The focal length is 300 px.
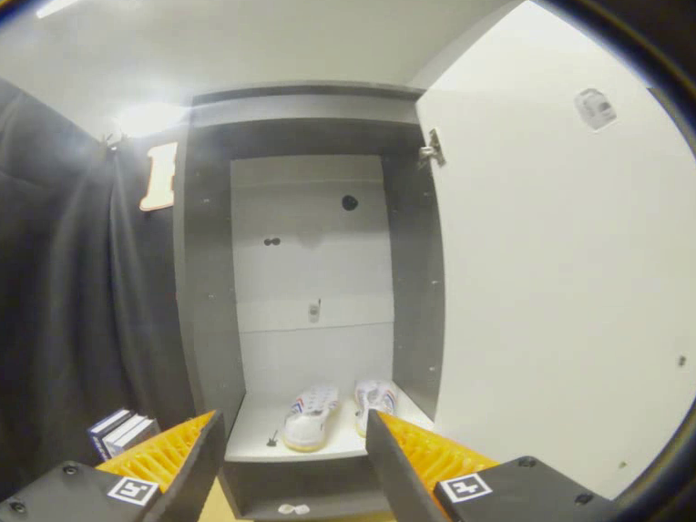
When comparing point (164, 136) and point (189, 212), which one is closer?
point (189, 212)

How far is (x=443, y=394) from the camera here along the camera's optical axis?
393mm

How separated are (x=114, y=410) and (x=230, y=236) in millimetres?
714

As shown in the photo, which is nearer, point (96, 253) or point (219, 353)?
point (219, 353)

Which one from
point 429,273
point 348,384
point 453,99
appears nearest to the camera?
point 453,99

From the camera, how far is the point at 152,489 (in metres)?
0.05

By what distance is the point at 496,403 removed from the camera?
276 mm

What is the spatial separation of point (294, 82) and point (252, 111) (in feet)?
0.27

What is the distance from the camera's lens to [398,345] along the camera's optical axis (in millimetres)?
630

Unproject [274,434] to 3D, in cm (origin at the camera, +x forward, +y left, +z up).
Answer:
(40.4, 11.3, -32.6)

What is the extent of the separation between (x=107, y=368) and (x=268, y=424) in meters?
0.59

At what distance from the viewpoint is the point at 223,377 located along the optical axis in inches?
16.50

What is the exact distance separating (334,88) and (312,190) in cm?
31.3

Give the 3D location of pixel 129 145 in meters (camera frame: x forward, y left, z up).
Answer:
(0.759, 0.720, 0.501)

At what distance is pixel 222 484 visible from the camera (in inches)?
11.52

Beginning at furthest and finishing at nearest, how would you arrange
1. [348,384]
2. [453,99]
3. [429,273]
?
[348,384] > [429,273] > [453,99]

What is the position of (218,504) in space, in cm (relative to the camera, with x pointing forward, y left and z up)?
(41.8, 28.1, -65.1)

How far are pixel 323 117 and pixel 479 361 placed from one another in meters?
0.44

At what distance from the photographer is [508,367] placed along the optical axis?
0.27 meters

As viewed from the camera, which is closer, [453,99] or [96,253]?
[453,99]

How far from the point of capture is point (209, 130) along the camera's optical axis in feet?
1.26

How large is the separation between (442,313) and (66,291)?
35.55 inches

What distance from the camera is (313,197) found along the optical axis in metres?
0.67
